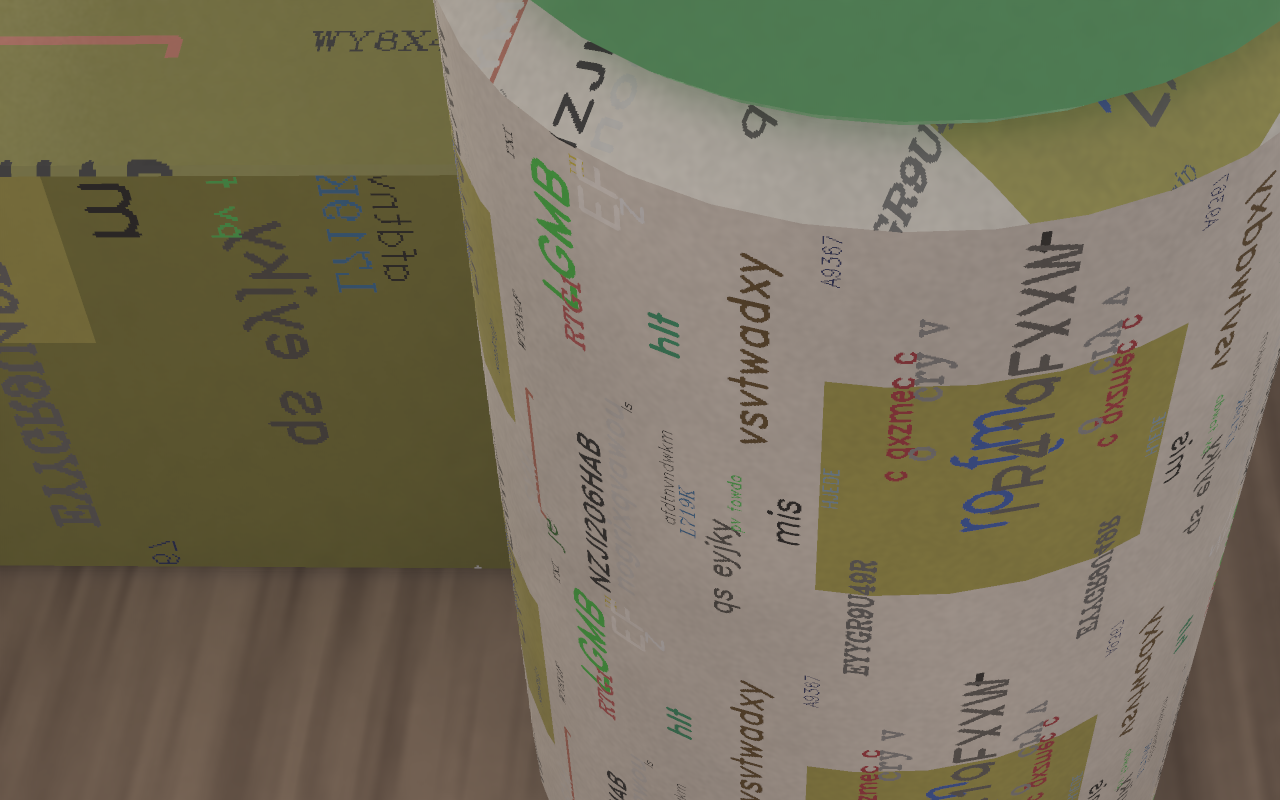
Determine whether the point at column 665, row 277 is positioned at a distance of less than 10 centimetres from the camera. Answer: no
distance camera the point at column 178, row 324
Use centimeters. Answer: 23.2 centimetres
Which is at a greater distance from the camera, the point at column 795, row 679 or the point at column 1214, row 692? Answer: the point at column 1214, row 692
